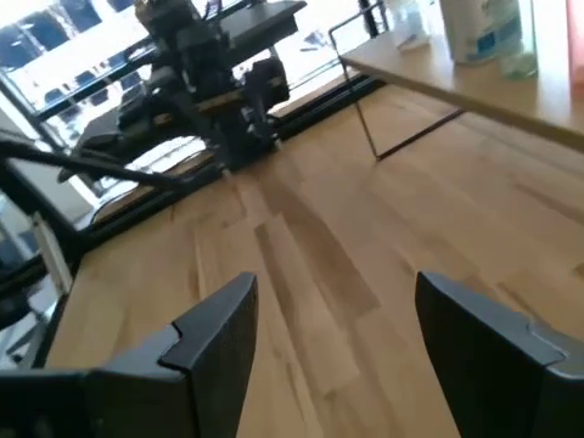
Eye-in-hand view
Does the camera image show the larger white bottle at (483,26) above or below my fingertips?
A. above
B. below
A
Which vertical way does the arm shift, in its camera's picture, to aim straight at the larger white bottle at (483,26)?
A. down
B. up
B
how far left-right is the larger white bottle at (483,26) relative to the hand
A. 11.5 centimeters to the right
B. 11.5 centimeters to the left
A
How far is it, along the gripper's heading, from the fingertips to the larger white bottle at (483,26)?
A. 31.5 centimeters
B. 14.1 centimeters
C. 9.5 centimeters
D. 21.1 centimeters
D
